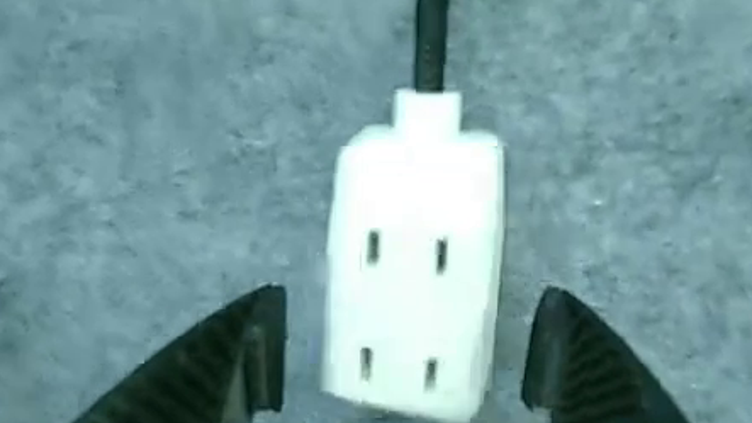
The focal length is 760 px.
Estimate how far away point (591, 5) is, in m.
0.129
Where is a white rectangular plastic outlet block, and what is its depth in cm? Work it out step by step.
Pixel: (416, 259)
Opposite edges: (403, 413), (426, 91)
Size in pixels = √((426 - 403)² + (413 - 91)²) = 323 px
Real size ≈ 5.8 cm
Depth = focal length × real size / size in pixels = 760 × 5.8 / 323 = 13.6 cm
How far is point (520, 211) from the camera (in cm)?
14.1
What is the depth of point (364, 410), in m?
0.159
